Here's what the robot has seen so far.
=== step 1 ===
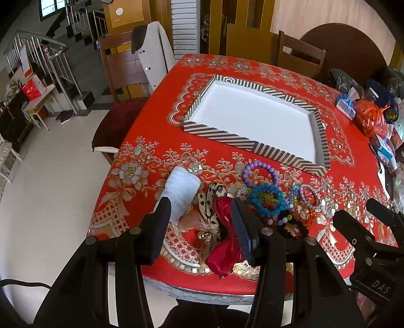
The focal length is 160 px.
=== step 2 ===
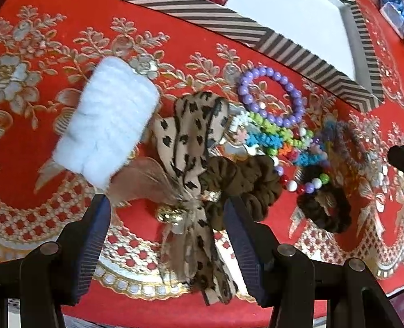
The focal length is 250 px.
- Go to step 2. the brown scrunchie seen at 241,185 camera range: 181 millimeters.
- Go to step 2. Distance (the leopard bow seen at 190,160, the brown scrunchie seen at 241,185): 44 millimeters.
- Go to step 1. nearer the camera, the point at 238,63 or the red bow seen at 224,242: The red bow seen at 224,242.
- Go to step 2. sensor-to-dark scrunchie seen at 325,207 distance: 227 millimeters.
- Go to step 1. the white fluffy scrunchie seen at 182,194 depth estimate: 223 millimeters.
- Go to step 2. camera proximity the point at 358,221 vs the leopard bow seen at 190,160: The leopard bow seen at 190,160.
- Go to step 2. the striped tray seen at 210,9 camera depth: 200 millimeters.
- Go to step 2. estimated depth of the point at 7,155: 146 millimeters.
